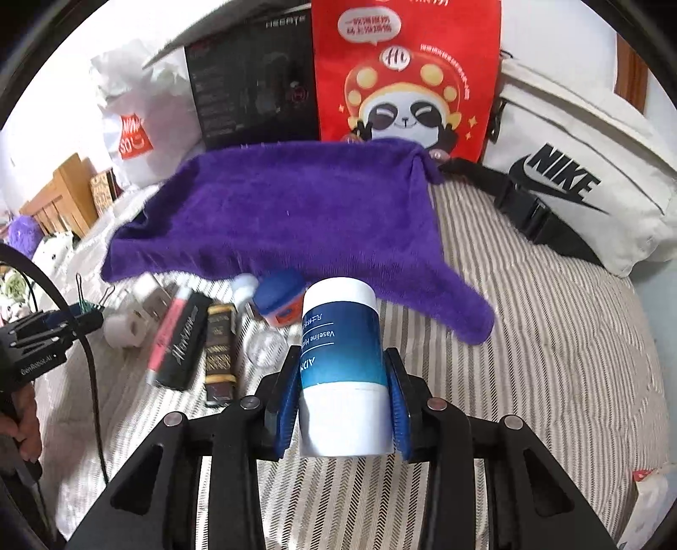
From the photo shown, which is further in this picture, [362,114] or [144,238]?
[362,114]

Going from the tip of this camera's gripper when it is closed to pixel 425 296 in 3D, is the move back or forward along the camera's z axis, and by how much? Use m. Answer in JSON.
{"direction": "forward", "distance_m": 0.040}

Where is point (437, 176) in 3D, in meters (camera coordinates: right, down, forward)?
(0.116, -0.136, 0.287)

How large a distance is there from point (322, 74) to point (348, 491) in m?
0.406

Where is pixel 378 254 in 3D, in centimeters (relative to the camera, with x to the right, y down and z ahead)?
(2.2, -2.1, 16.6)

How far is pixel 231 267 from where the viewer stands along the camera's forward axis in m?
0.191

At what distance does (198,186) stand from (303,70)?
0.220 metres

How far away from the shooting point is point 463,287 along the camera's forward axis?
0.155m

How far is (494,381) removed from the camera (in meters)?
0.144

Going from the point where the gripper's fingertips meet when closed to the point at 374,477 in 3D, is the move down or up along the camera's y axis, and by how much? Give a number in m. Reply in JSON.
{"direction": "down", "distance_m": 0.068}

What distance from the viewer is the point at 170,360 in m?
0.149

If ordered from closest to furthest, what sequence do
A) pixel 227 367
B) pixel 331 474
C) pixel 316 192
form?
pixel 331 474 < pixel 227 367 < pixel 316 192

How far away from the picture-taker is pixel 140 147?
28.0 cm

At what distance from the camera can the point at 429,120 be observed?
0.269m

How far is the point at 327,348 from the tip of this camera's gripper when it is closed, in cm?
3.6

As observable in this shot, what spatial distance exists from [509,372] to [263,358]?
169 millimetres

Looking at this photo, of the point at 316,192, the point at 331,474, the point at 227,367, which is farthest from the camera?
the point at 316,192

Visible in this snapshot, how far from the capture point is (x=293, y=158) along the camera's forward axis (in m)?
0.312

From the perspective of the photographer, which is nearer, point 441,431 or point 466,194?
point 441,431

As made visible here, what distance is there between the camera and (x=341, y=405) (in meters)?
0.082

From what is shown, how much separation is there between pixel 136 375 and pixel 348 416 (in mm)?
185

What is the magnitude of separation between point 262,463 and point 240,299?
109 millimetres

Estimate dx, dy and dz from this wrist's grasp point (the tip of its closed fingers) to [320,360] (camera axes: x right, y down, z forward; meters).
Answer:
(-0.010, -0.009, -0.035)

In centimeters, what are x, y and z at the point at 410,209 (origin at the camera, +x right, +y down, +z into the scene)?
(6.4, -7.4, 23.6)

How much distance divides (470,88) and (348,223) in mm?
238

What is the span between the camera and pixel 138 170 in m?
0.322
